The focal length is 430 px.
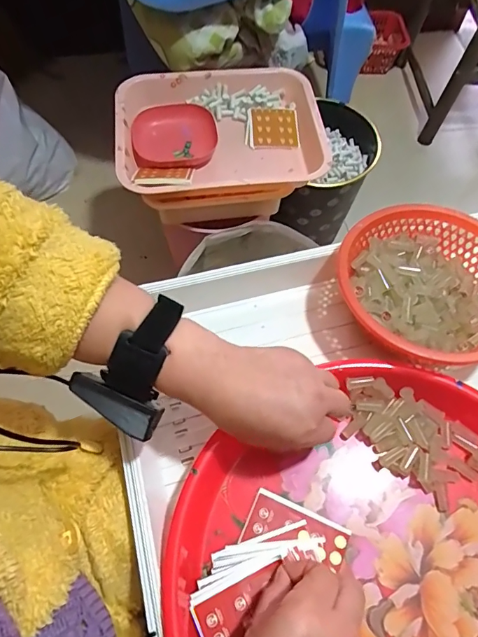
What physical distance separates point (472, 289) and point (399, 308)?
101 millimetres

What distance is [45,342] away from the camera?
0.273m

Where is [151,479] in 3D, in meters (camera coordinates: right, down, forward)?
(-0.077, 0.141, 0.377)

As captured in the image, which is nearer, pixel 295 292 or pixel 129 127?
pixel 295 292

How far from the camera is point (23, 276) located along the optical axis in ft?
0.865

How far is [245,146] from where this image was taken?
2.405 ft

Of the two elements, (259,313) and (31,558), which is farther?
(259,313)

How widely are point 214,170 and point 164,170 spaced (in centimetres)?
8.5

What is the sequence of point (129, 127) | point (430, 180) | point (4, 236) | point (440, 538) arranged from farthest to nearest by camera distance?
1. point (430, 180)
2. point (129, 127)
3. point (440, 538)
4. point (4, 236)

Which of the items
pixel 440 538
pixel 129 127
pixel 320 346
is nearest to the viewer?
pixel 440 538

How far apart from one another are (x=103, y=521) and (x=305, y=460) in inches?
6.99

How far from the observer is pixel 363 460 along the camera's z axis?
0.383m

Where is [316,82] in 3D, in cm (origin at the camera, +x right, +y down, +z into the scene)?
(25.8, -78.4, 143.3)

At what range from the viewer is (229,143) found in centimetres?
73.9

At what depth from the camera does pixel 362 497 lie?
0.367 meters

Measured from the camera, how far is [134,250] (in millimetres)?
811

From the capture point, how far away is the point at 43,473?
355 mm

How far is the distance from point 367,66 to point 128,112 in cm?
93.8

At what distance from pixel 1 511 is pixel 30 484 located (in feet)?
0.131

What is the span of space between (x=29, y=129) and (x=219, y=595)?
1068mm

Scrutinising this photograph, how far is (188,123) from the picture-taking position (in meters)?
0.753

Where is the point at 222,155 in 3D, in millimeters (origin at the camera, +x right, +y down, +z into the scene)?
(-27, -276, 727)

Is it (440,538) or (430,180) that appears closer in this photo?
(440,538)
